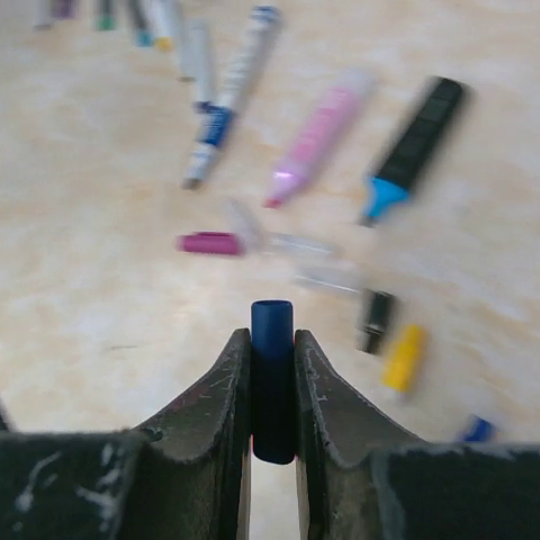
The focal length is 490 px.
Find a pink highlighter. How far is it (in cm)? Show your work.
Position in the image: (344, 98)
Endpoints: (270, 208), (363, 71)
Size in pixels = √((363 - 270)² + (208 - 71)²) = 166 px
Real size ≈ 10.6 cm
Depth = focal length × real size / size in pixels = 490 × 10.6 / 166 = 31.3 cm
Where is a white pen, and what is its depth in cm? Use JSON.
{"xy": [215, 123], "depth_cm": 32.3}
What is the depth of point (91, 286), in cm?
34.1
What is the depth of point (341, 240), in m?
0.289
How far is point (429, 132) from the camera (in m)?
0.272
